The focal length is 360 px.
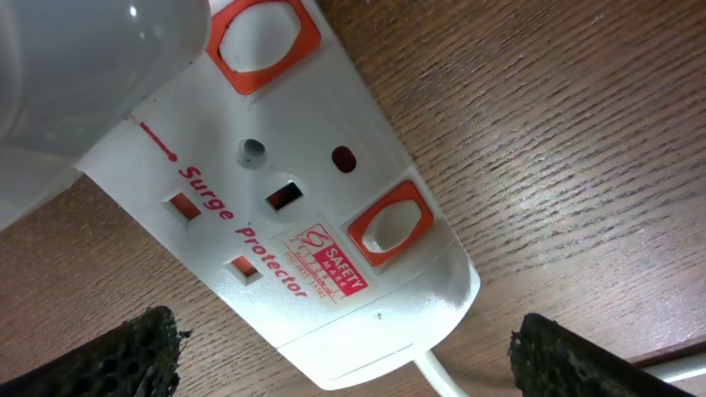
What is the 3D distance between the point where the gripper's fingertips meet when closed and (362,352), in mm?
22

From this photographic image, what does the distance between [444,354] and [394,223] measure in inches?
3.58

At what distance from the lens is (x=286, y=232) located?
0.09 m

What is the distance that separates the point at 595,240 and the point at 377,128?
0.330 ft

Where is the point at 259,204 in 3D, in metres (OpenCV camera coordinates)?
(-0.022, 0.002, 0.087)

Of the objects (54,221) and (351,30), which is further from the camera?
(54,221)

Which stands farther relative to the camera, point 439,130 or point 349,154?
point 439,130

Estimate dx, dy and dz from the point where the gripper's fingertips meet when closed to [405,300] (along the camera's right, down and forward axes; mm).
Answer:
(16, -5, 8)

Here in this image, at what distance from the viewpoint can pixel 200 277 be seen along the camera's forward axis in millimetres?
97

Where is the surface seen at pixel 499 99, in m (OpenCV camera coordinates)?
(0.044, -0.029, 0.104)

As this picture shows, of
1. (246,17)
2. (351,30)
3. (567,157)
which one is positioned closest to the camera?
(246,17)

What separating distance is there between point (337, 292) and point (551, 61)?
0.291 feet

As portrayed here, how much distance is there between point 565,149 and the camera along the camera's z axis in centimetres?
11.3

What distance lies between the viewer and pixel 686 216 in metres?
0.13

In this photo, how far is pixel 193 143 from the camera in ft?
0.26

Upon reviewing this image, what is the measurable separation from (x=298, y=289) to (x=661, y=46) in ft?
0.40

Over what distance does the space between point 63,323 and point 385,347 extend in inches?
4.96

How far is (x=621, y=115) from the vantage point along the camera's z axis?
0.356ft

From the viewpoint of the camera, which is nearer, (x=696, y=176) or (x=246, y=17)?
(x=246, y=17)

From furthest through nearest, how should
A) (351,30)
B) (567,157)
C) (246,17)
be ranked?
(567,157) > (351,30) > (246,17)

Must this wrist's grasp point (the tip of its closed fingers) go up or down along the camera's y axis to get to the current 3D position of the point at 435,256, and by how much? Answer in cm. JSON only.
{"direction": "up", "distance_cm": 1.9}

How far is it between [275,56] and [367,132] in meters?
0.03

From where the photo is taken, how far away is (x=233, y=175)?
8.3 cm

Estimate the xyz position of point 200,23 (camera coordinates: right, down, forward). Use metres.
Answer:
(-0.027, -0.031, 0.064)

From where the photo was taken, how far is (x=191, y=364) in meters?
0.15

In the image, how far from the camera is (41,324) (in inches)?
5.43

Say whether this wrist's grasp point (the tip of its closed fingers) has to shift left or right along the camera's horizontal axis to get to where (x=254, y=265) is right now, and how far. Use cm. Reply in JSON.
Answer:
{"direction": "left", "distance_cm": 2.5}
